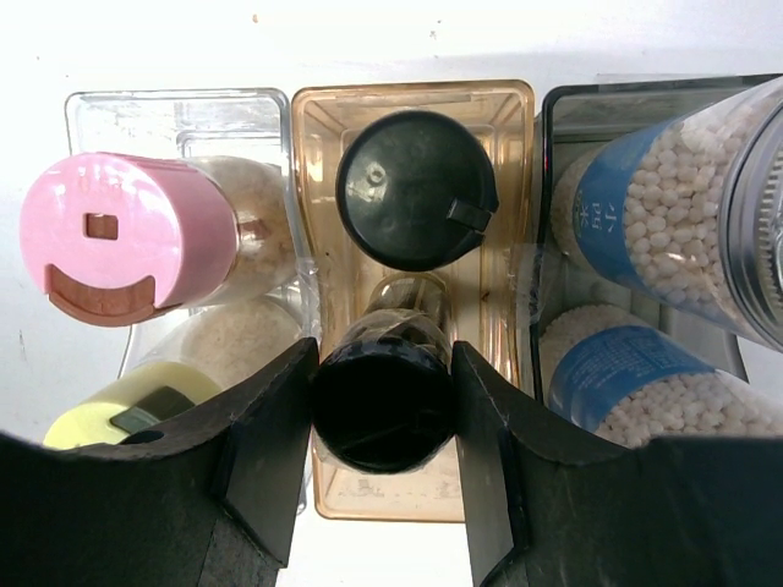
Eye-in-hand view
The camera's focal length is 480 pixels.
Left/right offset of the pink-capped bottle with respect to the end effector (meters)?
0.064m left
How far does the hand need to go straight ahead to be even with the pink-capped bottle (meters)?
0.007m
